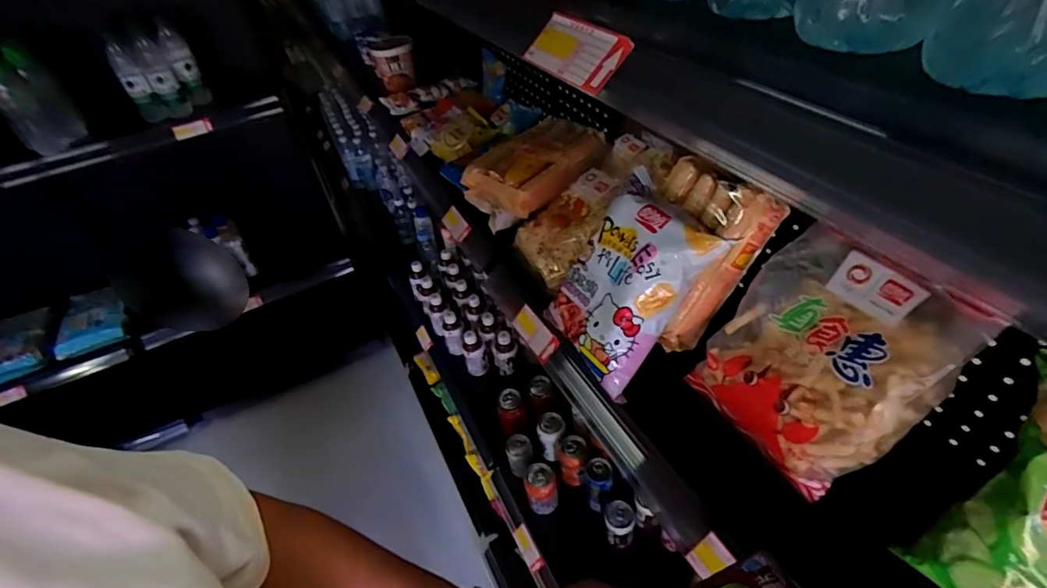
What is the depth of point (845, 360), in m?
0.466
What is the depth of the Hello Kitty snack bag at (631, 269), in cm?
59.6
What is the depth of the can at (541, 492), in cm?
103.8
